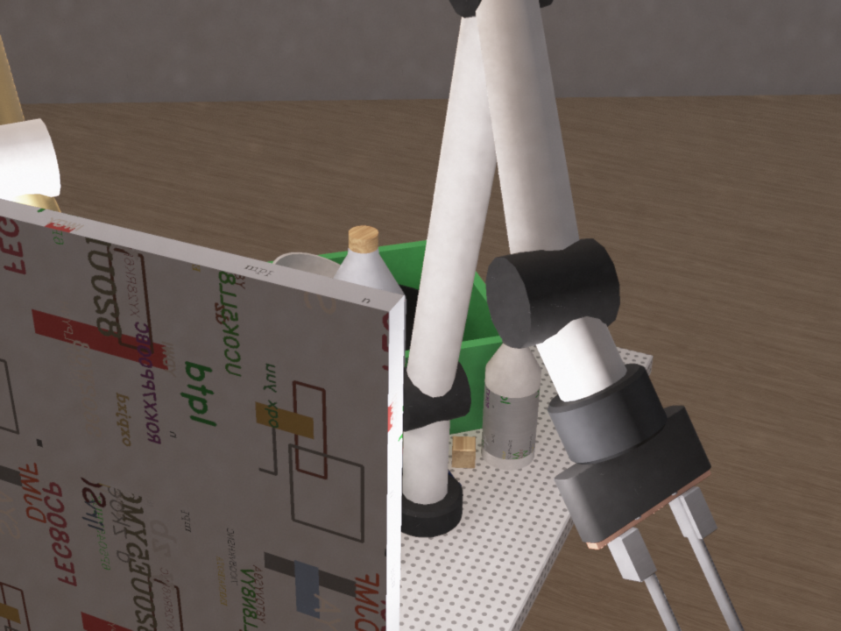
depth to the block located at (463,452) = 1.4 m
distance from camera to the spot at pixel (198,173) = 4.0 m
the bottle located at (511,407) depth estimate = 1.4 m
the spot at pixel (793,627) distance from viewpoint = 2.4 m
